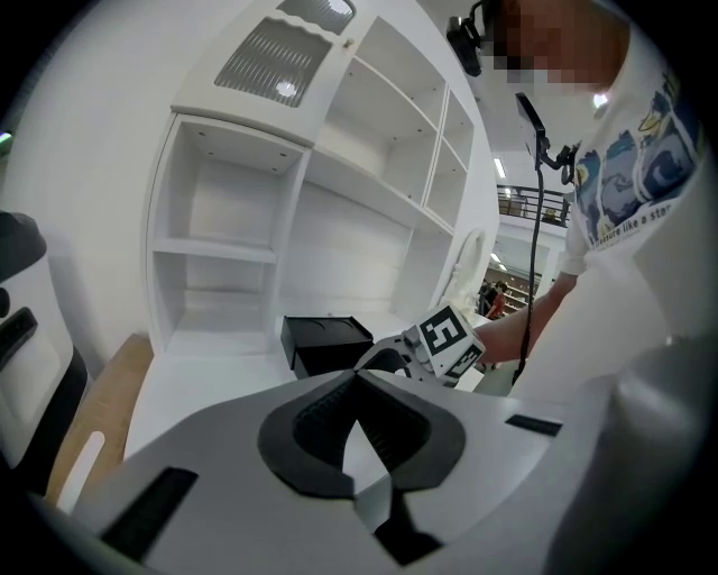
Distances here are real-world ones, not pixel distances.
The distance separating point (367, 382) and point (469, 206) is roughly 158.1 centimeters.
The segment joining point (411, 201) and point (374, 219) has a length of 26.2 centimeters.
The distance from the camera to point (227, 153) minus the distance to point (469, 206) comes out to -85.8 centimeters.
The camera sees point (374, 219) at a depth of 72.0 centimeters.
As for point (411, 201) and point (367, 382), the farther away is point (411, 201).
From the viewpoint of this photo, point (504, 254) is 340.3 centimeters away.
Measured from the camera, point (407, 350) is 24.0 centimeters away.
